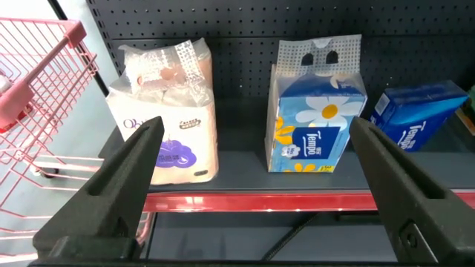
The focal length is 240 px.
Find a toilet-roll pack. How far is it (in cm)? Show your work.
Pixel: (167, 111)
Endpoints: (114, 116), (214, 109)
Size in the image = √((214 − 114)² + (116 − 109)²) = 100 px
Actual size ≈ 15.3 cm
Distance from the camera = focal length × actual size ÷ size in the image = 240 × 15.3 ÷ 100 = 36.7 cm
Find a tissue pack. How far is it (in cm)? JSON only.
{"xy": [319, 122], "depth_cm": 39.7}
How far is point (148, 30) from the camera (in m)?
0.53
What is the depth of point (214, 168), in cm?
47.9
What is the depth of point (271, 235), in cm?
79.5
